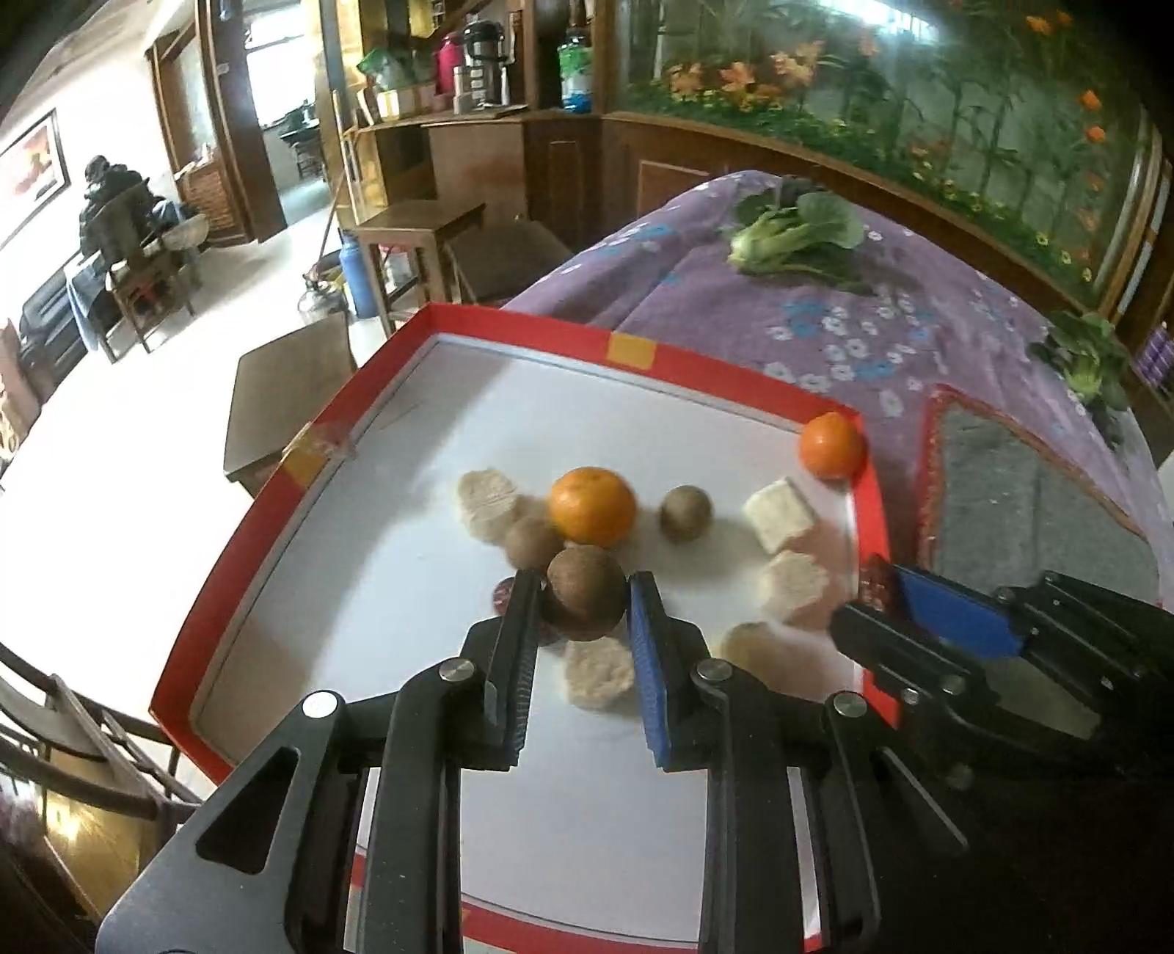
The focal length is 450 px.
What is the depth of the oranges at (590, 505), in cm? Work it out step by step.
Actual span ≈ 3.5 cm
Edges: (547, 497), (637, 515)
Span in pixels = √((637 - 547)² + (515 - 497)²) = 92 px
Distance = focal length × actual span / span in pixels = 450 × 3.5 / 92 = 17.1 cm
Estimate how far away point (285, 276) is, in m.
1.966
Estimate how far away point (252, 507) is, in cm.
15.3
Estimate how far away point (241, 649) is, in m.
0.142
